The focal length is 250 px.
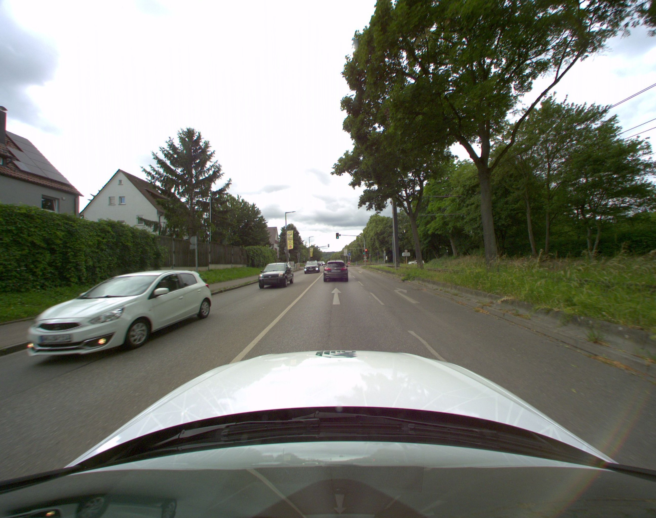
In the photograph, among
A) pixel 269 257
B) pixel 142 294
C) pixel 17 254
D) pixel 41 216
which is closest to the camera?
pixel 142 294

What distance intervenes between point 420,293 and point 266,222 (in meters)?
34.1

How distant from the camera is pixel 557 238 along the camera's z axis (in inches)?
882

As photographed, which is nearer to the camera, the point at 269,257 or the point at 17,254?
the point at 17,254

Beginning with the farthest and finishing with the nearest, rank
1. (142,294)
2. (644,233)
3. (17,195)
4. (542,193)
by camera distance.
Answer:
(542,193) → (17,195) → (644,233) → (142,294)

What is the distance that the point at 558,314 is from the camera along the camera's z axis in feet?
16.8

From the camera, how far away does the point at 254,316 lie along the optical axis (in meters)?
6.97

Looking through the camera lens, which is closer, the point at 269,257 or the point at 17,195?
the point at 17,195

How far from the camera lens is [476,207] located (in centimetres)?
2618

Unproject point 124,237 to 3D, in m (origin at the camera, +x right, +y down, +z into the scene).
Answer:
(-11.01, -1.05, 13.01)

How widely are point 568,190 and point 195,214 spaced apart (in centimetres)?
3389

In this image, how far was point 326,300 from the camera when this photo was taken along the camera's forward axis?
29.5 feet

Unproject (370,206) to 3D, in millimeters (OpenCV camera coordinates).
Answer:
(2928, -3919, 19078)

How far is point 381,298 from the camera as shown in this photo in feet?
30.6

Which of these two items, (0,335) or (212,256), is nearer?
(0,335)

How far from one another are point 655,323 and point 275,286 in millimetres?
14538

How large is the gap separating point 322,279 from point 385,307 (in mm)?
12710

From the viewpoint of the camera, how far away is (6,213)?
8547 mm

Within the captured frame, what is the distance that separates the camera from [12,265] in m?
8.27

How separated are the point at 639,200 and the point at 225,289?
26.9 m

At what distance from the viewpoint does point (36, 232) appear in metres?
9.18

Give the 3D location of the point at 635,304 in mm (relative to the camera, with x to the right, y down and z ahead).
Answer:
(5041, 764, 4087)

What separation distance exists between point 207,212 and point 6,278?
60.4ft
